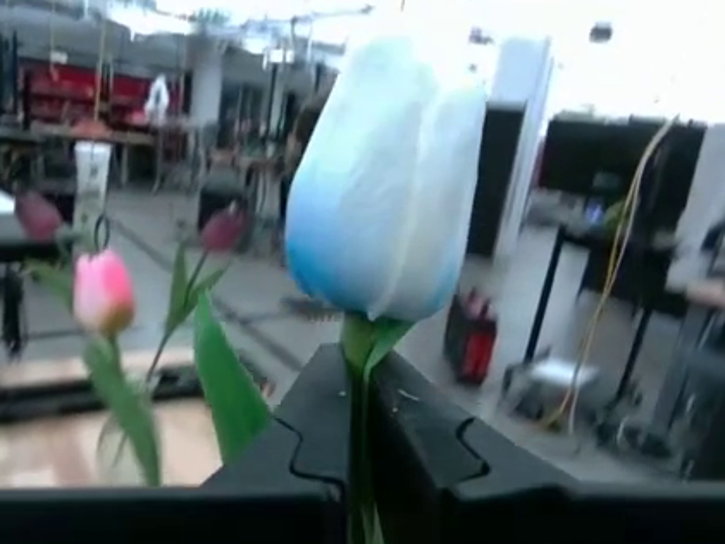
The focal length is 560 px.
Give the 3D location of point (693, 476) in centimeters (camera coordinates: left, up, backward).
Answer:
(-96.6, -60.3, -173.9)

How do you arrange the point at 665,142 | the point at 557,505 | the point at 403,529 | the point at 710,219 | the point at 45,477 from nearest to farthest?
1. the point at 557,505
2. the point at 403,529
3. the point at 45,477
4. the point at 665,142
5. the point at 710,219

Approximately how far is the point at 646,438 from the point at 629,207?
3.685ft

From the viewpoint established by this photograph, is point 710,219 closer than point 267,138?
Yes

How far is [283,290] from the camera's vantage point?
179.01 inches

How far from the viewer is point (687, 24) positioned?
424.5 cm

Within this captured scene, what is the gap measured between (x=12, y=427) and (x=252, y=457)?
0.76 m

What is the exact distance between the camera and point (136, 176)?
18.205 ft

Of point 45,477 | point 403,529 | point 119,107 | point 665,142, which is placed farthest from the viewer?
point 119,107

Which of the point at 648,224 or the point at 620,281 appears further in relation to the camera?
the point at 620,281

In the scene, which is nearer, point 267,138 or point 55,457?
point 55,457

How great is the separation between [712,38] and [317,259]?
5025mm

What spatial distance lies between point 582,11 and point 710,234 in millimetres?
2532

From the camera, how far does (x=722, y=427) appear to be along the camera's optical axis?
1641 millimetres

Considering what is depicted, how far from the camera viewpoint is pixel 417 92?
0.301 feet

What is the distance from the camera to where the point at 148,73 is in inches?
211.01

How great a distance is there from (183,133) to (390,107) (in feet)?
19.56

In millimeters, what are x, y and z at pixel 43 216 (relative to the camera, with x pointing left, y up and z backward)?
(306, 54, -505)

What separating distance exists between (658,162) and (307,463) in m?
3.02

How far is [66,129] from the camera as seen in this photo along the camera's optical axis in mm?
5185

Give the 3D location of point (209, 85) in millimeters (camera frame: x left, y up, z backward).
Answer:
(1565, 1895, -5536)

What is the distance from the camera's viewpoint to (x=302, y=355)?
3.31m

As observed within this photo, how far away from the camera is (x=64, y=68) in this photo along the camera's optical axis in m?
5.09
